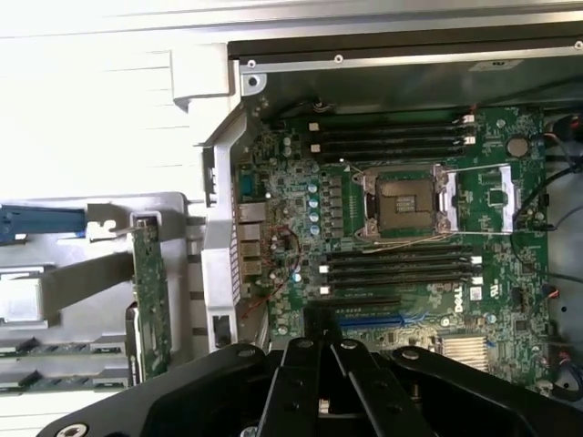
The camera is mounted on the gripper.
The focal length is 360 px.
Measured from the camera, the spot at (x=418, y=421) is 71 millimetres away.
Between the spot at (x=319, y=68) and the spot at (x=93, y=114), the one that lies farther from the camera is the spot at (x=93, y=114).
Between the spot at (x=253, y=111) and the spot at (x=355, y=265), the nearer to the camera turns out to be the spot at (x=253, y=111).
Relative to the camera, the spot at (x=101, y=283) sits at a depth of 328 millimetres.
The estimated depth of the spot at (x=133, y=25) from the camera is 372 millimetres.
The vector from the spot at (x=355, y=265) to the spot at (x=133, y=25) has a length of 339 millimetres.
